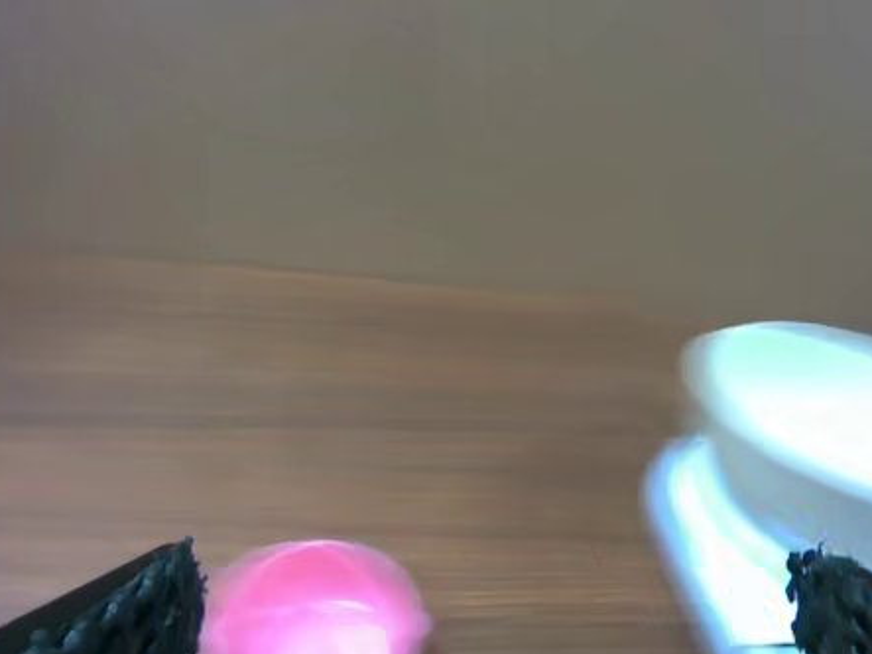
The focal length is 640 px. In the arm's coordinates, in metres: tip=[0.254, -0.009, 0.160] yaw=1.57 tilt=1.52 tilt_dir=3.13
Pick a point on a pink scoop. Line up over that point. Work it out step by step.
Pink scoop: at (317, 619)
Spot straight below the gripper: below the picture
Gap right in the picture ≈ -0.066 m
Gap up in the picture ≈ 0.118 m
Picture right, in the arm's axes = (cos(yaw), sin(yaw)) = (cos(1.57), sin(1.57)) = (0.001, 1.000)
Picture up, in the arm's axes = (-sin(yaw), cos(yaw)) = (-1.000, 0.001)
Move = gap right · picture right + gap up · picture up = -0.066 · (0.001, 1.000) + 0.118 · (-1.000, 0.001) = (-0.118, -0.066) m
Goal = tip + move = (0.254, -0.009) + (-0.118, -0.066) = (0.136, -0.075) m
Distance to move = √((-0.118)² + (-0.066)²) = 0.135 m
Lined up before moving (within 0.02 m)? 0.135 ≥ 0.02, so no
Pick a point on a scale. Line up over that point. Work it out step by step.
Scale: at (723, 558)
Spot straight below the gripper: below the picture
Gap right in the picture ≈ 0.124 m
Gap up in the picture ≈ 0.166 m
Picture right, in the arm's axes = (cos(yaw), sin(yaw)) = (cos(1.57), sin(1.57)) = (0.001, 1.000)
Picture up, in the arm's axes = (-sin(yaw), cos(yaw)) = (-1.000, 0.001)
Move = gap right · picture right + gap up · picture up = 0.124 · (0.001, 1.000) + 0.166 · (-1.000, 0.001) = (-0.166, 0.124) m
Goal = tip + move = (0.254, -0.009) + (-0.166, 0.124) = (0.088, 0.115) m
Distance to move = √((-0.166)² + 0.124²) = 0.207 m
Lined up before moving (within 0.02 m)? 0.207 ≥ 0.02, so no
